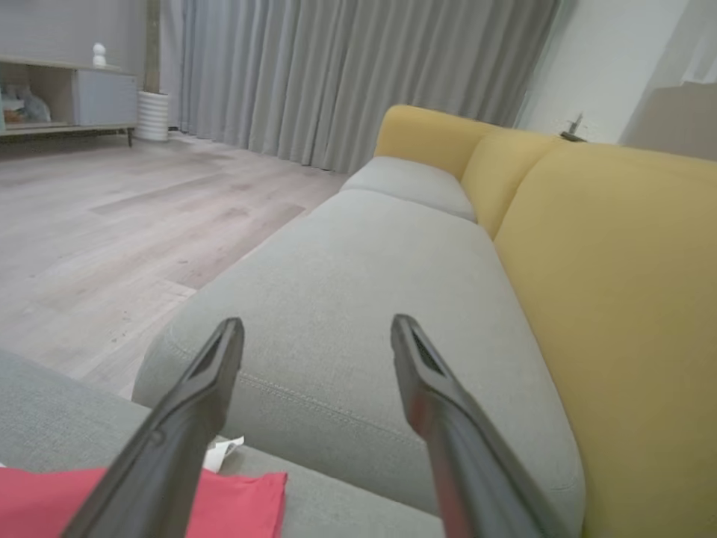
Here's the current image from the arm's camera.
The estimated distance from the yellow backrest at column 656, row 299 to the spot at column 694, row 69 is one hundred eighteen centimetres.
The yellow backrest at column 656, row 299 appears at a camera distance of fifty centimetres.
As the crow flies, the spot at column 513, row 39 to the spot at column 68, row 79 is two hundred ninety-seven centimetres.
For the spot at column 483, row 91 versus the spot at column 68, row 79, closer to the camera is the spot at column 68, row 79.
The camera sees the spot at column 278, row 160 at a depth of three hundred twenty-six centimetres.
